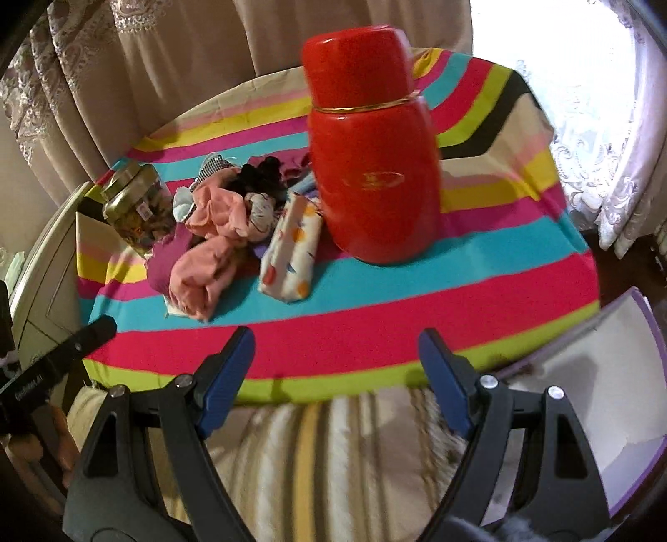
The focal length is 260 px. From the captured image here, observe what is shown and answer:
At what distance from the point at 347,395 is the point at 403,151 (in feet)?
0.69

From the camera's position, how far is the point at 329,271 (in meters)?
0.29

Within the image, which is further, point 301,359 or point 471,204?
point 471,204

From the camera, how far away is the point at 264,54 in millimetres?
436

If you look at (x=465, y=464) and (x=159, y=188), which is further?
(x=159, y=188)

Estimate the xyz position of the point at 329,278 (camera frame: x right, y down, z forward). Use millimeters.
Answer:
(-8, 19, 285)

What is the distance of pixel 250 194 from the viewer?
32.7cm

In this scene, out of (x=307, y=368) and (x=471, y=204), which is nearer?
(x=307, y=368)

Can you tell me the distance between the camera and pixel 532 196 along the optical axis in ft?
0.92

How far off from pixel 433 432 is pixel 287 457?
10.2 cm

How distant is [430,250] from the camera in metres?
0.28

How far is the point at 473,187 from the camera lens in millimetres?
325

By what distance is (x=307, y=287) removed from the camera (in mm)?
274

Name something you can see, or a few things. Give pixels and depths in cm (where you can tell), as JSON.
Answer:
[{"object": "white patterned pouch", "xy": [292, 254], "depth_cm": 27.0}, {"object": "tall red flask", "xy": [371, 159], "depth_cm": 18.9}, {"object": "striped cushion", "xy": [317, 459], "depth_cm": 13.3}, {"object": "white box", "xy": [605, 400]}, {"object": "gold-lidded jar", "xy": [138, 204], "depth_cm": 33.5}]

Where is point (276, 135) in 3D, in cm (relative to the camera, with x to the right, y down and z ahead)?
(-14.6, -30.0, 55.3)

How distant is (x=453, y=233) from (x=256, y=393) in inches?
10.96

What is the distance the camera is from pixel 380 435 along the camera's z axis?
0.15 metres

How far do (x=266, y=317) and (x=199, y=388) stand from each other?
210mm
